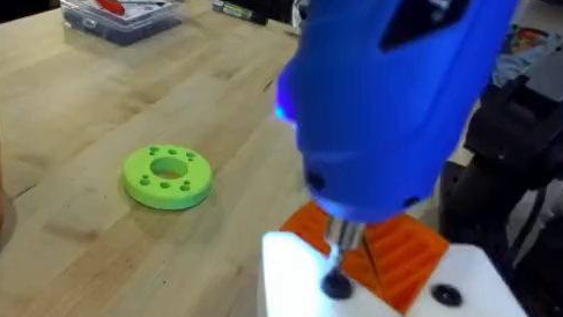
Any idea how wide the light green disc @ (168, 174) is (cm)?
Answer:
8.7 cm
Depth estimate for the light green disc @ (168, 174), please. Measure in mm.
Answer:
439 mm
